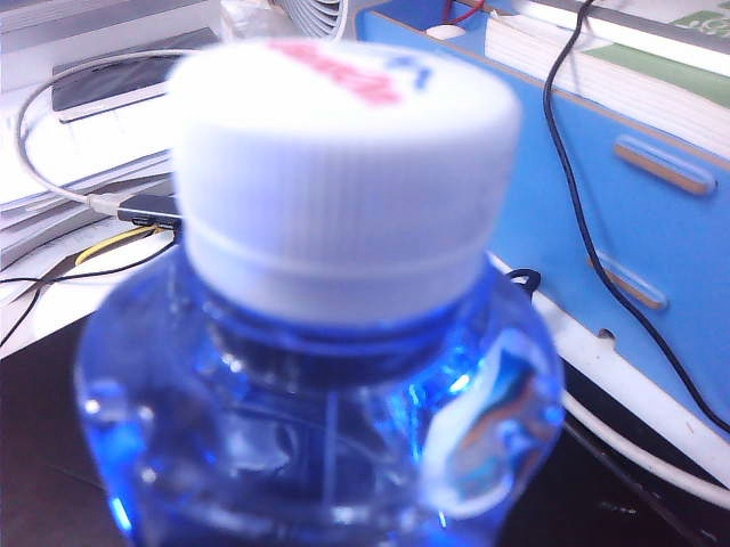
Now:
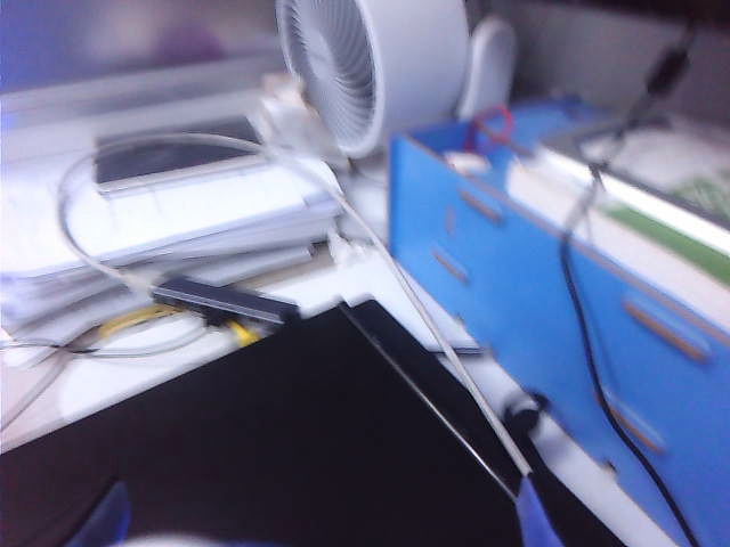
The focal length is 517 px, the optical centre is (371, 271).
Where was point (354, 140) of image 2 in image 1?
[324, 36]
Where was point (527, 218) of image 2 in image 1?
[506, 72]
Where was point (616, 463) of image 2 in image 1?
[614, 329]
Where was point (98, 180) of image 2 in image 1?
[58, 109]
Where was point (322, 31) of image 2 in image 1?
out of view
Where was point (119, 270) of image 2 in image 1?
[84, 194]
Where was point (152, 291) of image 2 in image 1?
[117, 209]
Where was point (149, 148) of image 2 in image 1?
[109, 70]
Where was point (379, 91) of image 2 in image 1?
out of view
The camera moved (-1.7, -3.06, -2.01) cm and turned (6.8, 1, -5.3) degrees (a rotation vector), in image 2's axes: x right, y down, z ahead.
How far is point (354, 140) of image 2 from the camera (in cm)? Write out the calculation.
In image 1: (324, 36)
Lens distortion: small
Without the rotation = (324, 36) rotated by (-6.8, -1, 5.3) degrees = (335, 103)
Parallax in y = 103 - 140 = -37 px
Pixels from centre = 103 - 271 = -168 px
Depth = (focal length * move down - pixels from centre * move ahead) / parallax = (517 * (-3.06) - (-168) * (-2.01)) / (-37) = (-1582.02 - 337.68) / (-37) = -1919.7 / (-37) = 51.9 cm
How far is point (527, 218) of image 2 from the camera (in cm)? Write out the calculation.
In image 1: (506, 72)
Lens distortion: small
Without the rotation = (506, 72) rotated by (-6.8, -1, 5.3) degrees = (506, 152)
Parallax in y = 152 - 218 = -66 px
Pixels from centre = 152 - 271 = -119 px
Depth = (focal length * move down - pixels from centre * move ahead) / parallax = (517 * (-3.06) - (-119) * (-2.01)) / (-66) = (-1582.02 - 239.19) / (-66) = -1821.21 / (-66) = 27.6 cm
